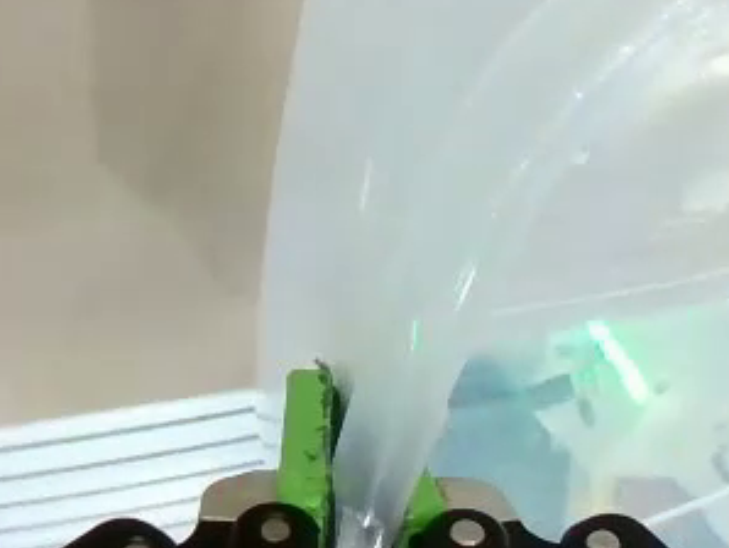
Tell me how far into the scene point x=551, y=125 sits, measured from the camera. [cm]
11.9 centimeters, roughly.
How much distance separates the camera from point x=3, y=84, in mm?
Roughly 185 millimeters from the viewpoint.
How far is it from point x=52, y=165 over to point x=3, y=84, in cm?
That's roughly 2.6 centimeters.
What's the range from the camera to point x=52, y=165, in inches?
About 8.1 inches from the camera.
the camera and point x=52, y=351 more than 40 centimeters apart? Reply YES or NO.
NO
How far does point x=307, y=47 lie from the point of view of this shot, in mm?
Close to 204 millimeters.
